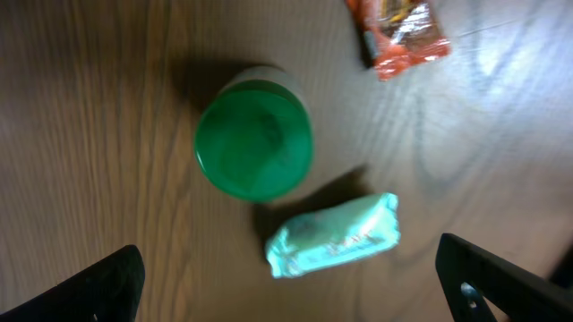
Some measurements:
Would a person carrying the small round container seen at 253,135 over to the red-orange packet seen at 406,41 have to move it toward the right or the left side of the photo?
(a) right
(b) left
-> a
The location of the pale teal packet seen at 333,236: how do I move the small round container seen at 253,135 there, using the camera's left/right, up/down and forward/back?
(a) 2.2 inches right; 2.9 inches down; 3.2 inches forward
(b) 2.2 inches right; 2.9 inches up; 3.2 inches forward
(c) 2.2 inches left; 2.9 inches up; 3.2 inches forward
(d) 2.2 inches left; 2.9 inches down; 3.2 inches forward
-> a
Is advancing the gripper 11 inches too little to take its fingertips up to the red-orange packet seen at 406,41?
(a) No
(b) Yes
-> a
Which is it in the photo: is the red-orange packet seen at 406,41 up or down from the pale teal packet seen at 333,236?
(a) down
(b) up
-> b
